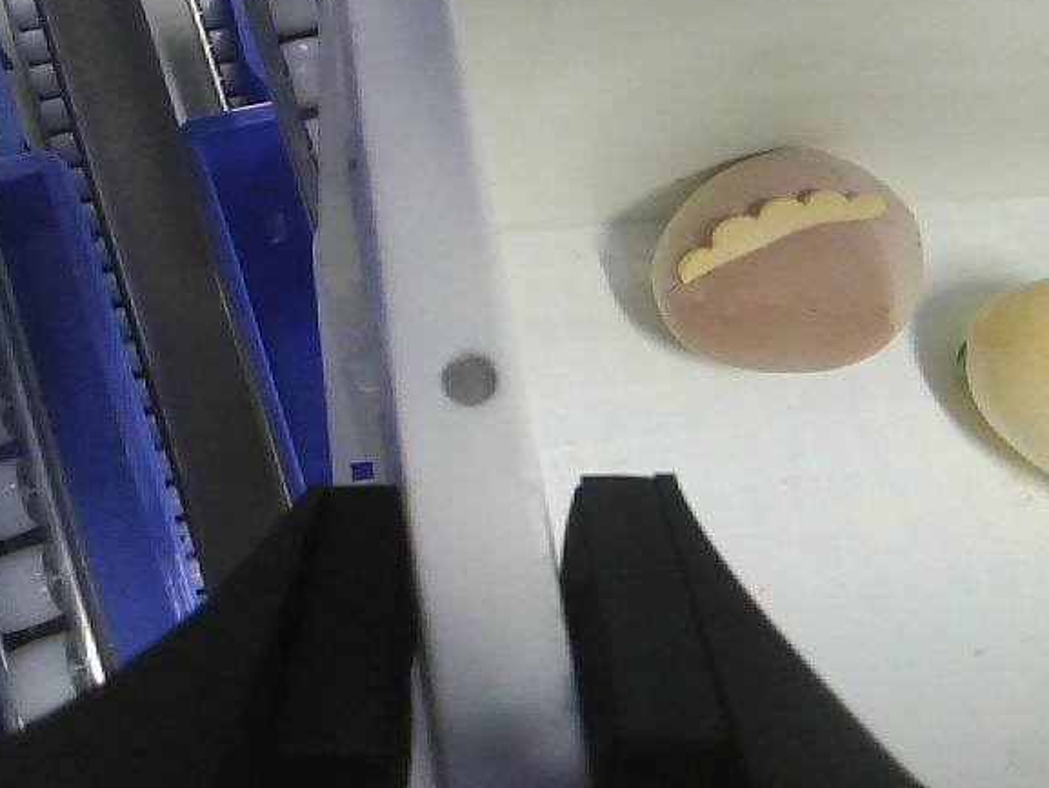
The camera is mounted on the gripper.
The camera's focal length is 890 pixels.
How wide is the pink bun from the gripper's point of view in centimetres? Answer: It's about 9.2 cm across.
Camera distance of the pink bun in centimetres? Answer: It's 29.2 cm away.
